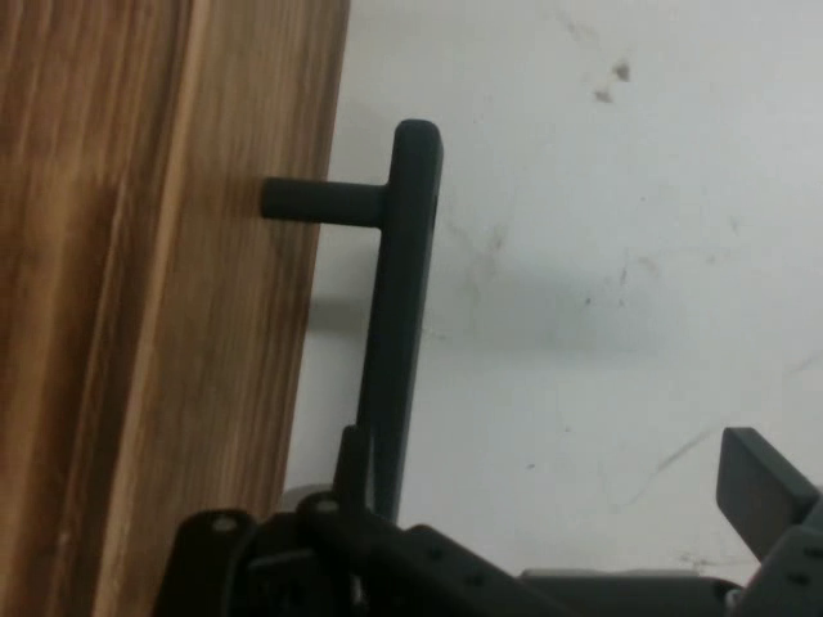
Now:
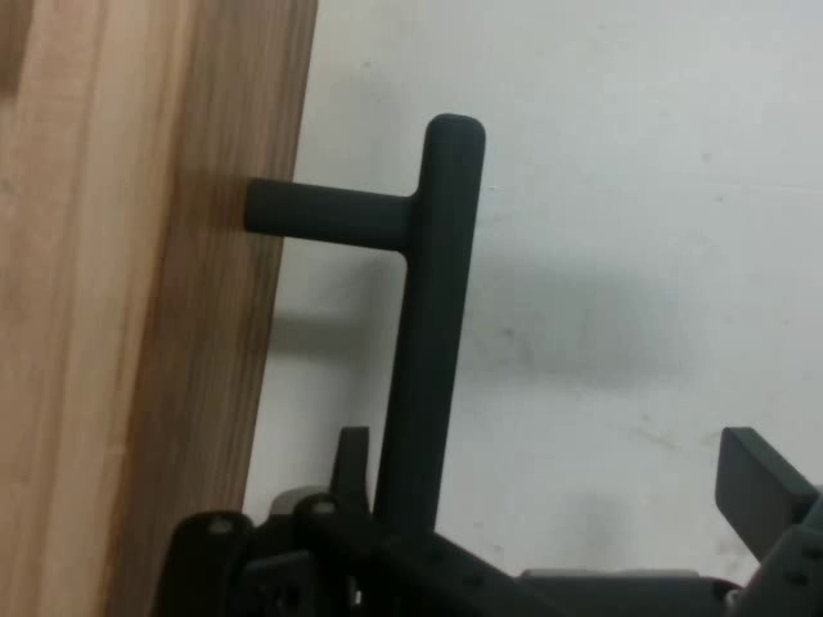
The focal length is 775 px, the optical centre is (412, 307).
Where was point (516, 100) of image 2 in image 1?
out of view
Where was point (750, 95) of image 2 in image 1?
out of view
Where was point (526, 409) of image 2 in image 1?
out of view
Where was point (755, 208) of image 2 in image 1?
out of view
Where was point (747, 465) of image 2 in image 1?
on the gripper
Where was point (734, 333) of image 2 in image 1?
out of view
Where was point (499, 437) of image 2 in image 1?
out of view
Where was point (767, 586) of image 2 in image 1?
on the gripper
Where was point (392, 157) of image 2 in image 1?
out of view
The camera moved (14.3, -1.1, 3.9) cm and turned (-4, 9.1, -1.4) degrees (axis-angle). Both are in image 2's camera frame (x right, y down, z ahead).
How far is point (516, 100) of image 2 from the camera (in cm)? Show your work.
In image 1: out of view, so can't triangulate
Depth by eye ~ 26.6 cm
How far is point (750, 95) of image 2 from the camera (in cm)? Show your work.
In image 1: out of view, so can't triangulate
Depth by eye ~ 26.5 cm
